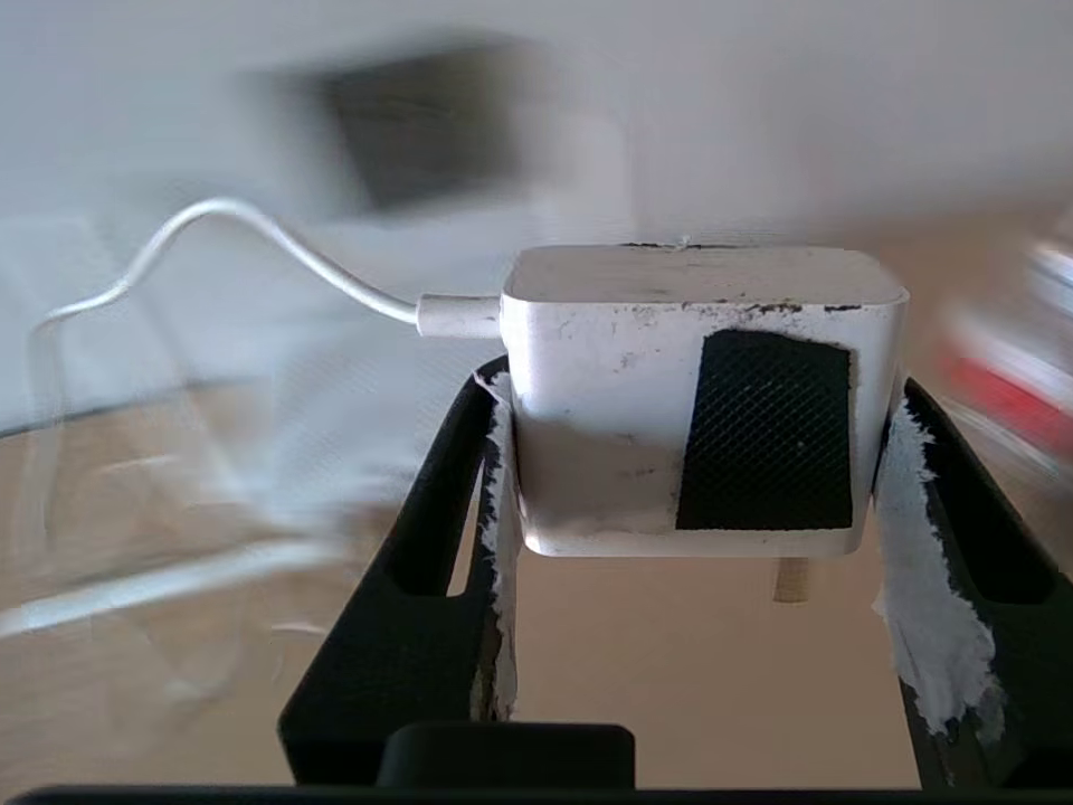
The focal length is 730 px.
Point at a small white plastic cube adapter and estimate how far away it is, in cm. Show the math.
Pixel: (611, 309)
Opposite edges: (514, 401), (893, 401)
Apparent span = 893 - 514 = 379 px
Actual span: about 5.9 cm
Distance from the camera = focal length * actual span / apparent span = 730 * 5.9 / 379 = 11.4 cm
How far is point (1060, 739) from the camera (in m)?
0.069
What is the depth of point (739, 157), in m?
0.454
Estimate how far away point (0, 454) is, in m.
0.485
